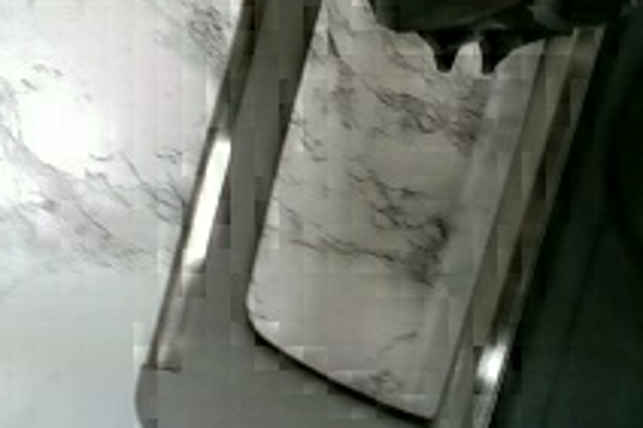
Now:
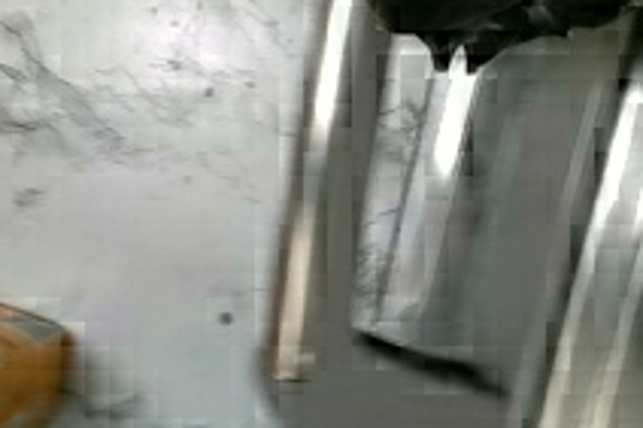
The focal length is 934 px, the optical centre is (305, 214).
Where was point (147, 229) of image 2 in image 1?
[128, 347]
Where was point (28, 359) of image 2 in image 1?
out of view
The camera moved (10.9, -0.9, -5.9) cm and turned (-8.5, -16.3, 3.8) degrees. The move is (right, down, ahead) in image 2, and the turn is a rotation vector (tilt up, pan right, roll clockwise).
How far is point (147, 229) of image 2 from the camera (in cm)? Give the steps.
Same point in image 1: (128, 347)
Lens distortion: small
Corrected for the turn = (128, 347) rotated by (8.5, 16.3, -3.8) degrees = (401, 208)
Disparity in x = 401 - 147 = 254 px
Pixels from centre = 401 - 305 = 96 px
Depth = (focal length * move right - pixels from centre * move ahead) / disparity = (934 * 10.9 - 96 * (-5.9)) / 254 = (10180.6 - (-566.4)) / 254 = 10747 / 254 = 42.3 cm
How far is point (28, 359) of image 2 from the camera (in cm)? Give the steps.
Same point in image 1: out of view, so can't triangulate
Depth by eye ~ 39.6 cm
